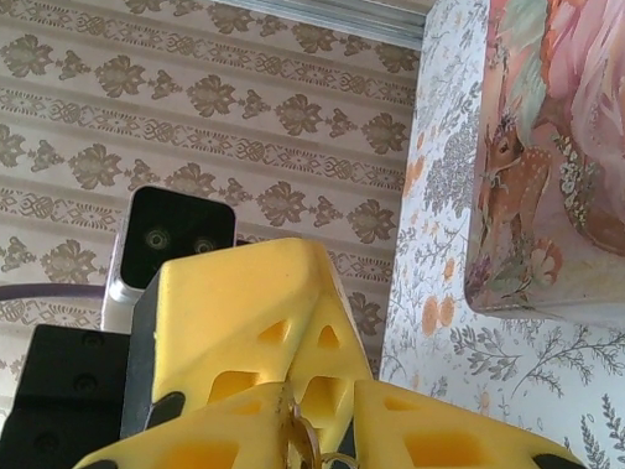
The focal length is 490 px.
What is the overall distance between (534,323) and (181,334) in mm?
267

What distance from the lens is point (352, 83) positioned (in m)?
0.754

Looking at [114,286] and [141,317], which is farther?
[114,286]

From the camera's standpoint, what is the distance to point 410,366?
504 millimetres

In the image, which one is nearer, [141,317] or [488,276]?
[141,317]

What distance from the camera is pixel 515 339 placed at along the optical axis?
31.9cm

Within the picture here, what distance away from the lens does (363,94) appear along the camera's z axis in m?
0.754

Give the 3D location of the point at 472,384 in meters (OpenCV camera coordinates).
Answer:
(0.121, 0.113, 0.366)

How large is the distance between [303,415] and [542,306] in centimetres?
9.3

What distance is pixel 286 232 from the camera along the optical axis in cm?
70.8

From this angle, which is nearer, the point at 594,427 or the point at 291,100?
the point at 594,427

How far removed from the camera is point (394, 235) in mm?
727

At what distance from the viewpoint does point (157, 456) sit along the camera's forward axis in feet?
0.218

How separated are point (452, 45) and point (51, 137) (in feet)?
1.829

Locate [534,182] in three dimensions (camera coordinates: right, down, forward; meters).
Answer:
(0.080, -0.019, 0.173)

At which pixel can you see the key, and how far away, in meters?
(311, 449), 0.096 meters

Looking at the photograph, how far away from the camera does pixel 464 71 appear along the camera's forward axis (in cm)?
50.0

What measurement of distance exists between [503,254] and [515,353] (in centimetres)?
16.1
